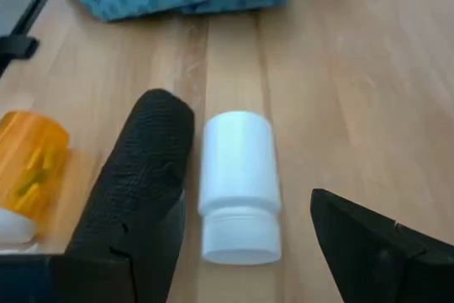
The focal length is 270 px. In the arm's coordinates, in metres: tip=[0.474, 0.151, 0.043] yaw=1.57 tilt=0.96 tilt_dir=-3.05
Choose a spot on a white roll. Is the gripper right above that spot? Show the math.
White roll: pixel (239, 198)
Where the gripper would land: (247, 204)
Gap right in the image ≈ -0.004 m
Gap up in the image ≈ 0.003 m
Image right, in the arm's axes = (cos(yaw), sin(yaw)) = (cos(1.57), sin(1.57)) = (0.001, 1.000)
Image up, in the arm's axes = (-sin(yaw), cos(yaw)) = (-1.000, 0.001)
Move = gap right × image right + gap up × image up = -0.004 × (0.001, 1.000) + 0.003 × (-1.000, 0.001) = (-0.003, -0.004) m
Goal = tip + move = (0.474, 0.151) + (-0.003, -0.004) = (0.471, 0.147) m
Length of the move = √((-0.003)² + (-0.004)²) = 0.005 m
Lined up (within 0.02 m)? 0.005 < 0.02, so yes
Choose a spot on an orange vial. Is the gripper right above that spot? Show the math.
Orange vial: pixel (8, 164)
Where the gripper would land: (247, 204)
Gap right in the image ≈ -0.129 m
Gap up in the image ≈ 0.032 m
Image right, in the arm's axes = (cos(yaw), sin(yaw)) = (cos(1.57), sin(1.57)) = (0.001, 1.000)
Image up, in the arm's axes = (-sin(yaw), cos(yaw)) = (-1.000, 0.001)
Move = gap right × image right + gap up × image up = -0.129 × (0.001, 1.000) + 0.032 × (-1.000, 0.001) = (-0.032, -0.129) m
Goal = tip + move = (0.474, 0.151) + (-0.032, -0.129) = (0.442, 0.022) m
Length of the move = √((-0.032)² + (-0.129)²) = 0.133 m
Lined up (within 0.02 m)? 0.133 ≥ 0.02, so no
